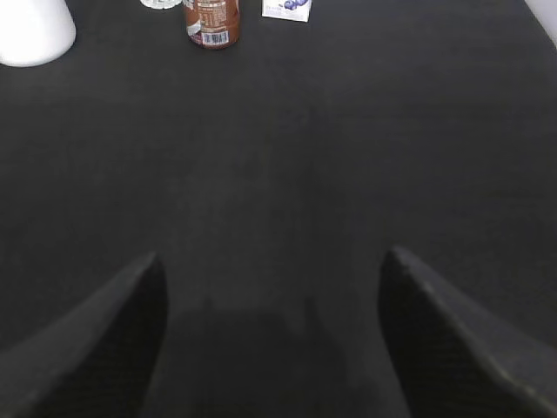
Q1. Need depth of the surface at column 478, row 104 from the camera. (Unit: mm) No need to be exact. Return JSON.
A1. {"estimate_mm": 380}

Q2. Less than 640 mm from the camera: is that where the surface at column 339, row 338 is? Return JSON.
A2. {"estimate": true}

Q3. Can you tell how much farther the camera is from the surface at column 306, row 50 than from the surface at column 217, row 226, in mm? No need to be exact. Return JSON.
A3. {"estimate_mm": 113}

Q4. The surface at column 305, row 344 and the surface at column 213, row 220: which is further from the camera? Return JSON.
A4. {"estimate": "surface at column 213, row 220"}

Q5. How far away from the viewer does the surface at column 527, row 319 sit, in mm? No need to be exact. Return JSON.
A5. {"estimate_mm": 273}

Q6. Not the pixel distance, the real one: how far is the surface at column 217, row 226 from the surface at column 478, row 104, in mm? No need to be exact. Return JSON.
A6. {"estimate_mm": 253}

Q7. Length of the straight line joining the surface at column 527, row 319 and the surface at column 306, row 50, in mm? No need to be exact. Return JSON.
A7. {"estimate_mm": 298}

